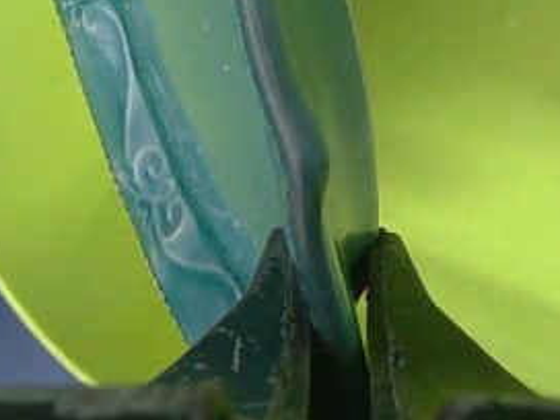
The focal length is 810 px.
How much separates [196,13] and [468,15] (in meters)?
0.073

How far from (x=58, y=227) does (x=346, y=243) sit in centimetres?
20.2

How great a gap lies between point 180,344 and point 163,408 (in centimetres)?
26.6

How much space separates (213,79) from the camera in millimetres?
222

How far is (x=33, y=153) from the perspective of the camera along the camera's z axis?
294 mm

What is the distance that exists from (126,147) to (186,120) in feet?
0.092

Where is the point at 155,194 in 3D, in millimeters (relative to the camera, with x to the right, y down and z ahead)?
(-37, -5, 251)

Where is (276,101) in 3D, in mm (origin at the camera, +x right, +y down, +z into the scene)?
(0, -15, 108)

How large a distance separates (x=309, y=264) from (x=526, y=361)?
0.513 ft

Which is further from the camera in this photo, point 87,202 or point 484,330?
point 87,202

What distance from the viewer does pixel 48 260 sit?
30.4cm

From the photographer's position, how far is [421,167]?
23.1 centimetres

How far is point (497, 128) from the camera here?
204mm

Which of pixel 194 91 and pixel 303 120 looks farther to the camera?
pixel 194 91

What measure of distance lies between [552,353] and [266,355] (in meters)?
0.169

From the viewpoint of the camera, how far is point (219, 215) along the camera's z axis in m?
0.236

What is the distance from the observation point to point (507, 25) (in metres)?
0.186

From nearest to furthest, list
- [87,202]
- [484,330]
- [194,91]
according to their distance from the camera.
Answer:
[194,91]
[484,330]
[87,202]

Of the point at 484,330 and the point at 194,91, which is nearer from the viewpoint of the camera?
the point at 194,91

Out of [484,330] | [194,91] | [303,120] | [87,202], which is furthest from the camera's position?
[87,202]

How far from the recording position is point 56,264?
0.305m

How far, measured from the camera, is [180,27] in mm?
225

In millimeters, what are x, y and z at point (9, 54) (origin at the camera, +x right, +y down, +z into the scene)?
(-91, -53, 279)
